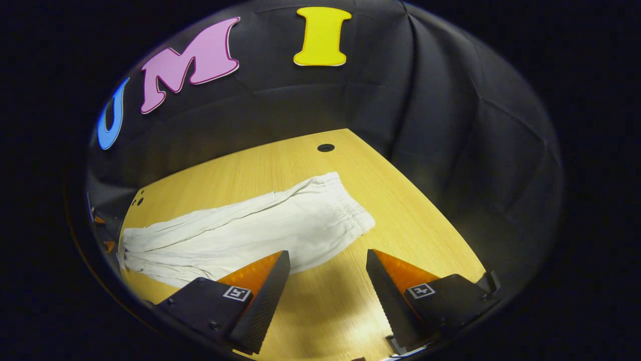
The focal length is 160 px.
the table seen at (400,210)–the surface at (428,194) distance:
40.6 cm
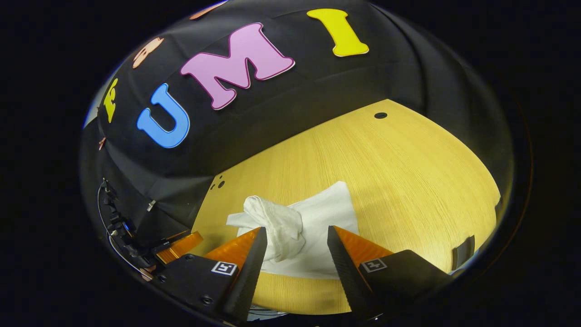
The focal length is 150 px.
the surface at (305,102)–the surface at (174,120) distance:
59.2 cm
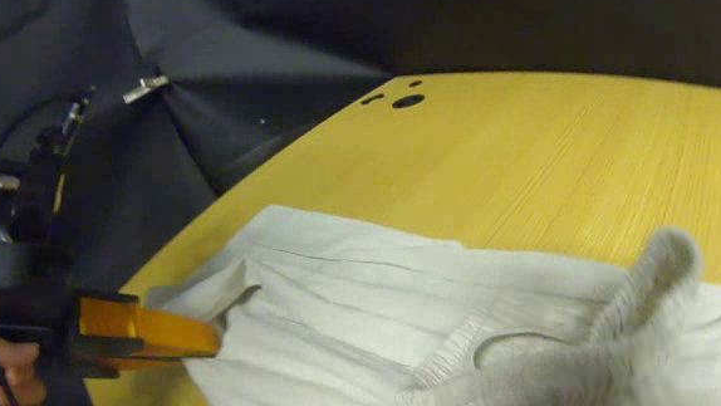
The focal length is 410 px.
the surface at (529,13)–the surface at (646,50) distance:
17.4 cm
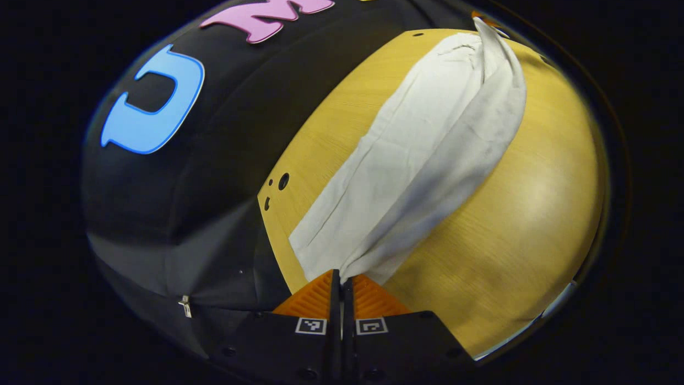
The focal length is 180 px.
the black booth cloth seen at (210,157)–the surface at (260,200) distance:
23.6 cm
